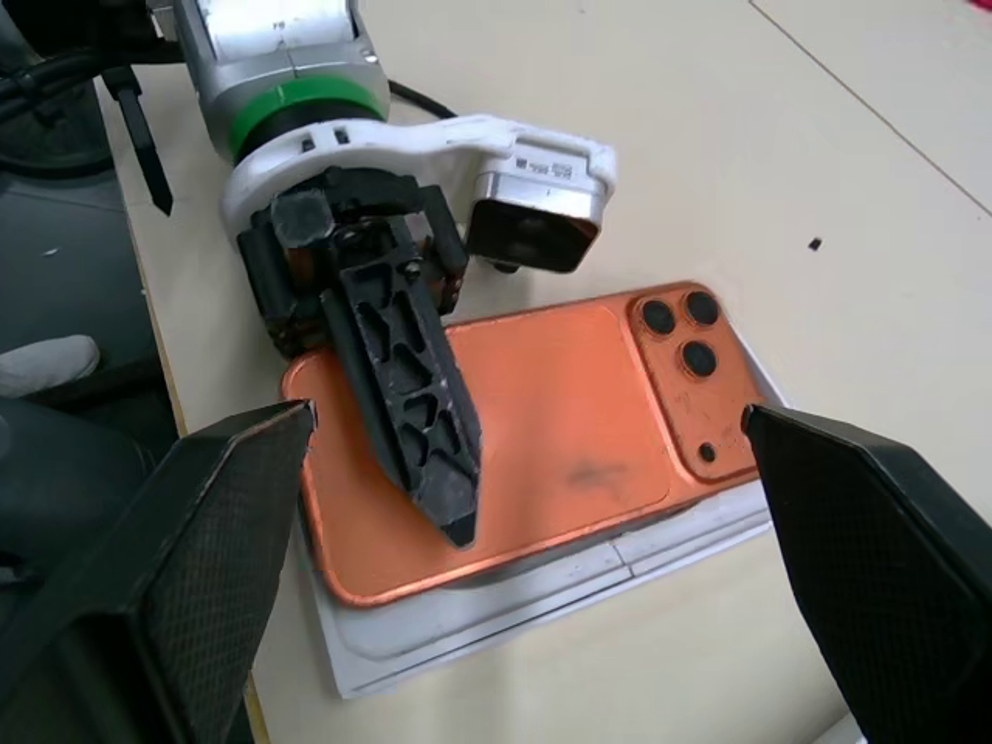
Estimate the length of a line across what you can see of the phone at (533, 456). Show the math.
Physical span ≈ 7.3 cm
Edge pixels: (506, 316), (551, 547)
Span in the image = √((551 − 506)² + (547 − 316)²) = 235 px
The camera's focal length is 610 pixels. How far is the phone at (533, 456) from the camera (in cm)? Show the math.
Depth = focal length × physical span ÷ span in the image = 610 × 7.3 ÷ 235 = 18.9 cm
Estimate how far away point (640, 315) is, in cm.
20.7
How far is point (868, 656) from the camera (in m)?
0.07
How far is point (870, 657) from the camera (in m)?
0.07
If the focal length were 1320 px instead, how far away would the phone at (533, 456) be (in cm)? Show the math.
Depth = focal length × physical span ÷ span in the image = 1320 × 7.3 ÷ 235 = 41.0 cm
